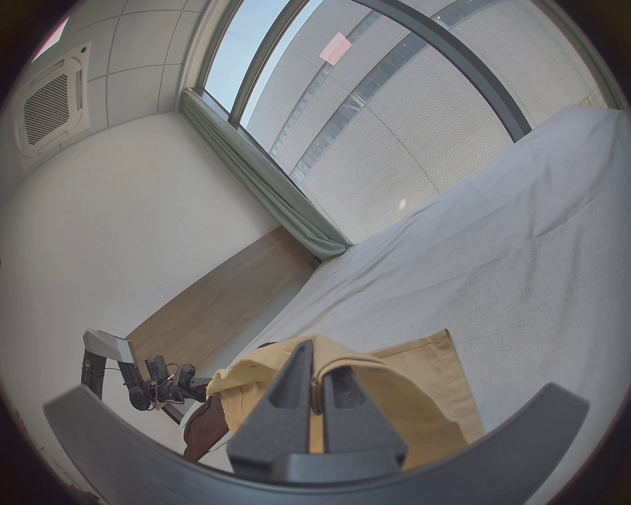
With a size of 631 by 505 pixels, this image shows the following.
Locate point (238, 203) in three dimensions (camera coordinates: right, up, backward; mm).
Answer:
(-620, 408, -1310)

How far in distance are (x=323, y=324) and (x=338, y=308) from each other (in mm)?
70

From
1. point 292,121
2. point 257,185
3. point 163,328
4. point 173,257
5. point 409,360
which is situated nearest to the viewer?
point 409,360

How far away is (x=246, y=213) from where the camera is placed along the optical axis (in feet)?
4.330

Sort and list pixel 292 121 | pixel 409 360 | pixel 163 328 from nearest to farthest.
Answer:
pixel 409 360
pixel 163 328
pixel 292 121

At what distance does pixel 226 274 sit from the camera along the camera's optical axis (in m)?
1.012

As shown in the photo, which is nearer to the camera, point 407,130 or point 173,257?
point 407,130

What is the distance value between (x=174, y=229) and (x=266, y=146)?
97.6cm

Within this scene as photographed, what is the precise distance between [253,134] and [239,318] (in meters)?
1.499

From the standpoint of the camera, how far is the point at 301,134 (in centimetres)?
107.5

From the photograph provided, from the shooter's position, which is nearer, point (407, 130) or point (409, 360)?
point (409, 360)

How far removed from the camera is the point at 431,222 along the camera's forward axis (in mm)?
563

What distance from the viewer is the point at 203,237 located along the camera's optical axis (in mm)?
1050

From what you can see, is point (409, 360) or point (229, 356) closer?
point (409, 360)

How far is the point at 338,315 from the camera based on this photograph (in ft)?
1.662

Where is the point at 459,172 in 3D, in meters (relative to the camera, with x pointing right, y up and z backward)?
(0.789, 0.437, -0.691)

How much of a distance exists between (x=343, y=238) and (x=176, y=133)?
1933 mm

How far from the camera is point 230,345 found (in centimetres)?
83.4

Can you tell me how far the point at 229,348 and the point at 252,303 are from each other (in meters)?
0.303

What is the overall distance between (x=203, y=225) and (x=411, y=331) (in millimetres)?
1310

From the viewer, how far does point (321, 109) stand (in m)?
0.914

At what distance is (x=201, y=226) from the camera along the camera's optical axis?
3.512ft

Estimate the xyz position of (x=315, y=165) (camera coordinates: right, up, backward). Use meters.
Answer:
(0.018, 0.621, -1.131)
